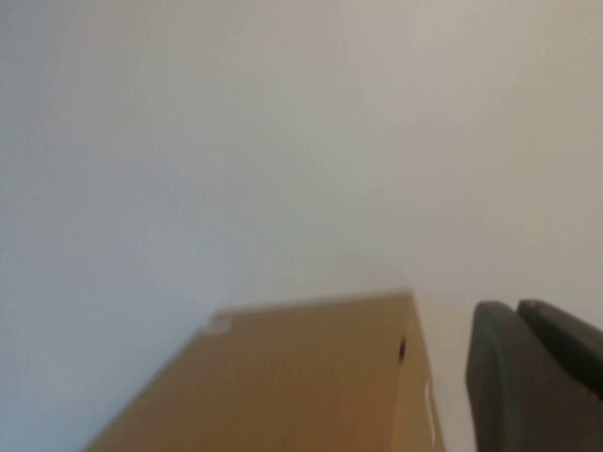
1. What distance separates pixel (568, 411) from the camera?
7.4 centimeters
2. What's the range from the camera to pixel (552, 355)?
9.1 centimeters
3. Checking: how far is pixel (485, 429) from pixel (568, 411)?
3.3 centimeters
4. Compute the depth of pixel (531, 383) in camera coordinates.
8.1 centimeters
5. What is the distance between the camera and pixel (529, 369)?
8.5 centimeters
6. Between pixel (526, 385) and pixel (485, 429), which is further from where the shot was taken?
pixel (485, 429)
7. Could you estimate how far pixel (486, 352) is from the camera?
10.3 centimeters
